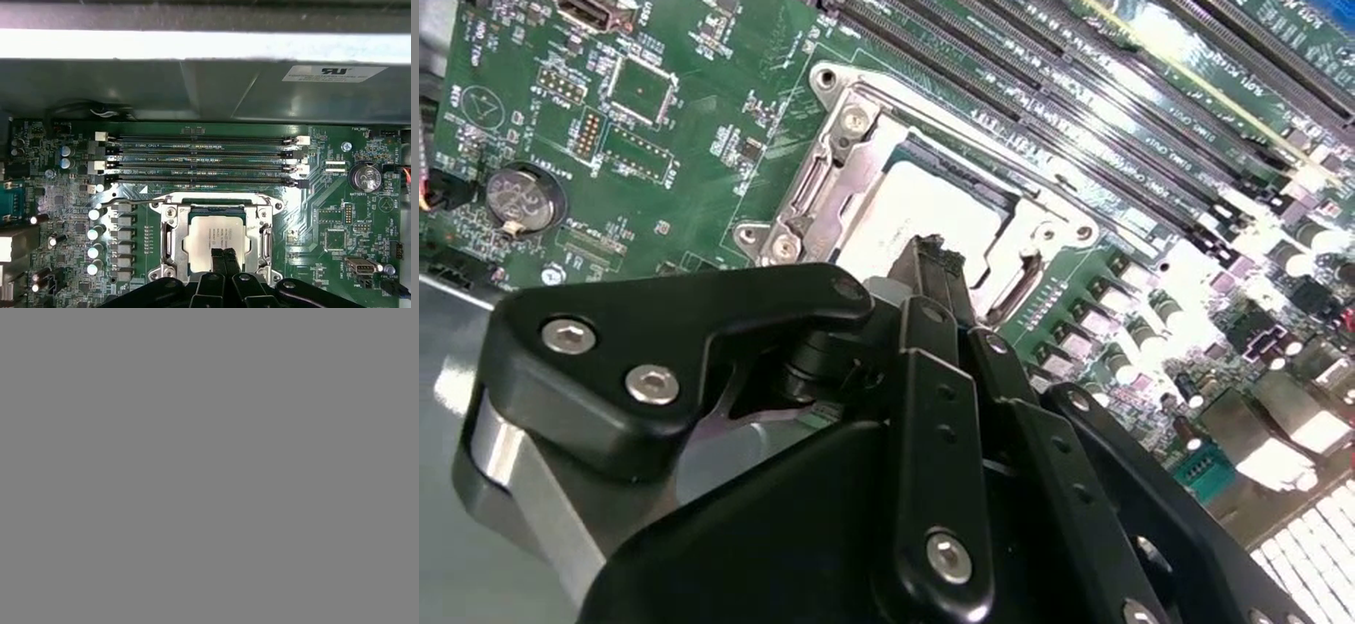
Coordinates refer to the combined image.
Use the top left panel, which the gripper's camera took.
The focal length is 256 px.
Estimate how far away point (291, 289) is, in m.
0.102
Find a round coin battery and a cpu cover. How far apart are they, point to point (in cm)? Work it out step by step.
Round coin battery: at (365, 176), depth ≈ 19.0 cm
Cpu cover: at (168, 238), depth ≈ 19.0 cm
Offset in the image plane ≈ 15.5 cm
Depth offset = 19.0 − 19.0 = 0.0 cm
Straight-line distance = √(offset in the image plane² + depth offset²) = √(15.5² + 0.0²) = 15.5 cm
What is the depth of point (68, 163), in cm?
18.7
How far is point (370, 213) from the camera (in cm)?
19.6
